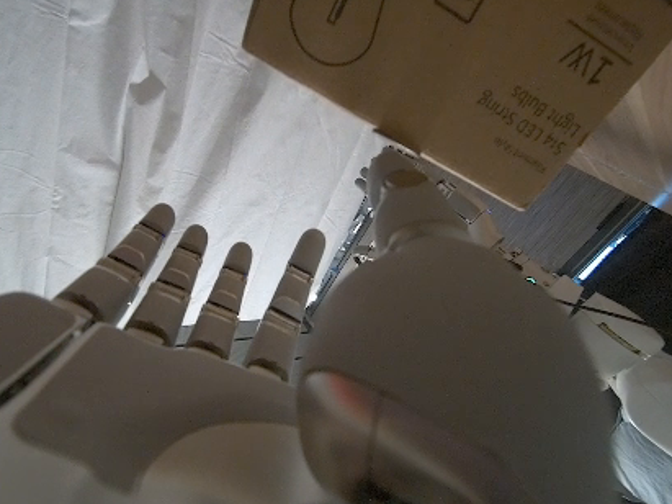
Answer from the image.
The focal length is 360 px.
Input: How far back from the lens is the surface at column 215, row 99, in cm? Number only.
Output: 75.6
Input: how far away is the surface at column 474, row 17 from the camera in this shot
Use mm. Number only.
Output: 157
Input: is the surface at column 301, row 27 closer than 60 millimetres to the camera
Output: no
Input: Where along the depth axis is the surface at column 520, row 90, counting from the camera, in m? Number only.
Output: 0.172
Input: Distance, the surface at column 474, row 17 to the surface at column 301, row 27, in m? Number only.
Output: 0.066
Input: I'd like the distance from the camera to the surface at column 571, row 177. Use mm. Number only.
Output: 1844
